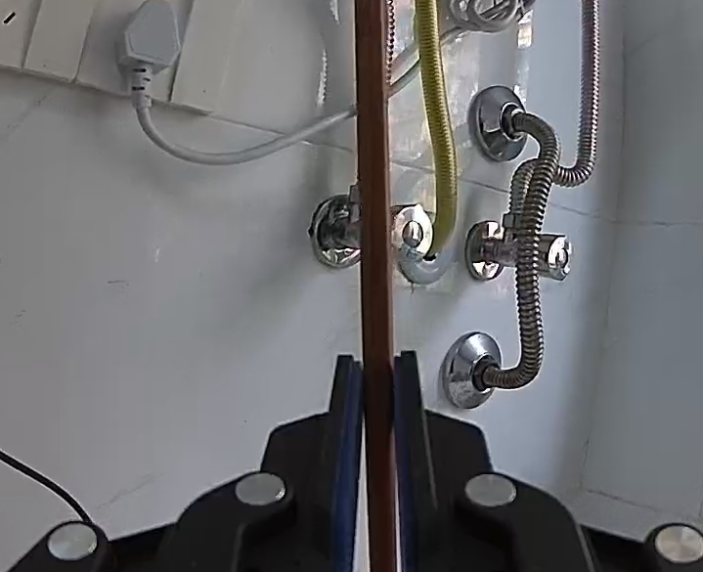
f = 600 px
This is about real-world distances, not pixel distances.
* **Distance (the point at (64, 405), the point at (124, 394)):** 4 cm
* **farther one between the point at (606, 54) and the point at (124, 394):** the point at (606, 54)
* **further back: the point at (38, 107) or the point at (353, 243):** the point at (353, 243)
